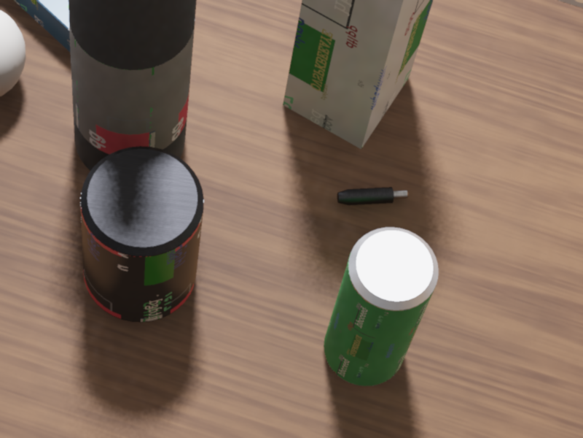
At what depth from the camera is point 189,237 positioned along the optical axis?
0.976 meters

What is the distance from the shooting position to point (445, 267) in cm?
110.2

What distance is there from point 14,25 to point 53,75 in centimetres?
5.5

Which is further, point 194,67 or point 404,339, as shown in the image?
point 194,67

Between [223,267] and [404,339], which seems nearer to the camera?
[404,339]

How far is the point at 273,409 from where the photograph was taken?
1.045 metres

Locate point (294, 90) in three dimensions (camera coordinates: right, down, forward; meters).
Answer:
(0.002, -0.088, 1.119)

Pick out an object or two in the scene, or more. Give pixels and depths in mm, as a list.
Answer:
- can (141, 233): 969 mm

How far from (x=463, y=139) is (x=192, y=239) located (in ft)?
0.830

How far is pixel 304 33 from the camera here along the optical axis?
1.055 m

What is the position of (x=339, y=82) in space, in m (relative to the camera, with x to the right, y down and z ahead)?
(0.032, -0.090, 1.080)

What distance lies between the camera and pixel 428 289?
3.105ft

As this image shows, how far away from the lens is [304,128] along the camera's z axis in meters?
1.138

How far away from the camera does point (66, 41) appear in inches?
44.76

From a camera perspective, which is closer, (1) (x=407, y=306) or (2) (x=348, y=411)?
(1) (x=407, y=306)

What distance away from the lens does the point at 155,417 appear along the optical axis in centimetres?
103.5

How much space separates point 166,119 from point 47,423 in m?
0.205

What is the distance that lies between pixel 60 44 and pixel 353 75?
22.1 cm
